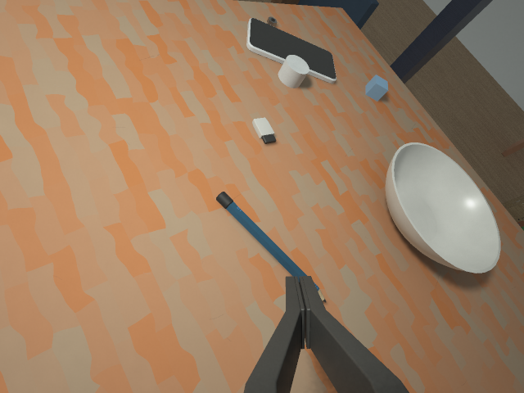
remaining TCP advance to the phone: 12in
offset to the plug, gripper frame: 1in left; 3in up; 7in forward
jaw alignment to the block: 6in right; 6in up
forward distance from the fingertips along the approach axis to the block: 13in
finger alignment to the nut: 0in left; 10in up
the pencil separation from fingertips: 4in
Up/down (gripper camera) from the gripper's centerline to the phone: Up
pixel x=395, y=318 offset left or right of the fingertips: 4in right
